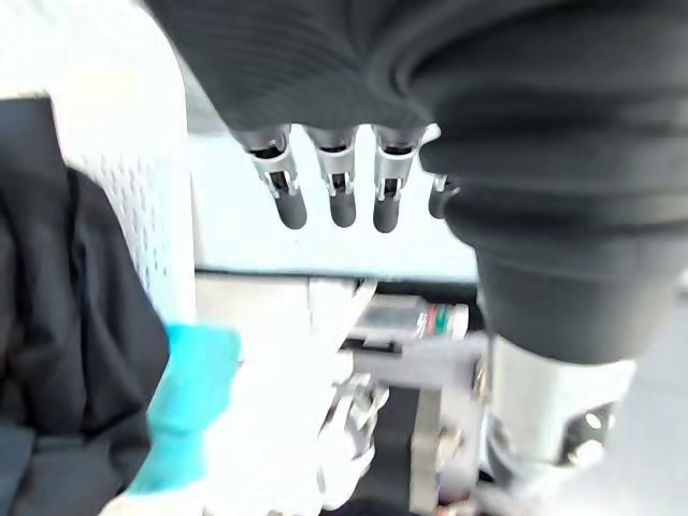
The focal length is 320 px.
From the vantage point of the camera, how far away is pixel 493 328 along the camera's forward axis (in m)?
0.099

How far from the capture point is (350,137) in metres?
0.105

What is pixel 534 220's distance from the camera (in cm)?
6.2

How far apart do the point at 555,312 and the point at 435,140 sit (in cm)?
5.2

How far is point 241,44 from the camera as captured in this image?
6.5 cm

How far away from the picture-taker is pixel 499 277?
0.084 meters

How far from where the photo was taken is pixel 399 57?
5.6 cm

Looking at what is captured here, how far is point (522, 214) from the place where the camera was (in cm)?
6.4

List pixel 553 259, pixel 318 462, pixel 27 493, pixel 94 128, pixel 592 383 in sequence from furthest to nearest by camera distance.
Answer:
1. pixel 318 462
2. pixel 94 128
3. pixel 27 493
4. pixel 592 383
5. pixel 553 259

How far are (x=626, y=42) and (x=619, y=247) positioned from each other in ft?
0.116

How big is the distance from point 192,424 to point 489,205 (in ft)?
0.766

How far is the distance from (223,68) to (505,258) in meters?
0.076

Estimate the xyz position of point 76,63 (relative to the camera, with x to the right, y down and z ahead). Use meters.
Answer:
(-0.139, -0.102, 0.162)

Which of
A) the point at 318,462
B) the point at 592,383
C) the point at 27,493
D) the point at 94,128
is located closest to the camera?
the point at 592,383

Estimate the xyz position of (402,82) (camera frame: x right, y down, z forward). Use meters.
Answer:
(0.009, -0.035, 0.061)

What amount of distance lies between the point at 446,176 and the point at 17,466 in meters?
0.193

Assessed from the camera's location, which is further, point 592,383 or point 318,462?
point 318,462

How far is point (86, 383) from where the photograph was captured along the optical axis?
0.515ft

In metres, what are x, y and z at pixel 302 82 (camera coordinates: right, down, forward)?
(-0.011, -0.041, 0.073)

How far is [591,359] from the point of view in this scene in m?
0.087

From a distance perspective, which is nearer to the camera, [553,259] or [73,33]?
[553,259]

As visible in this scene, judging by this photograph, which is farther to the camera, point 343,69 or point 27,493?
point 27,493

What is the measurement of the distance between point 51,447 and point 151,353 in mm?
57
